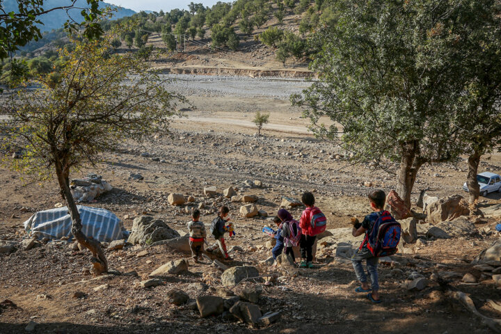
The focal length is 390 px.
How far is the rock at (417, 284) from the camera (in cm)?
571.9
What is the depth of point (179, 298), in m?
5.809
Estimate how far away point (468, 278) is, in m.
5.918
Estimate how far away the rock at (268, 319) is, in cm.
521.9
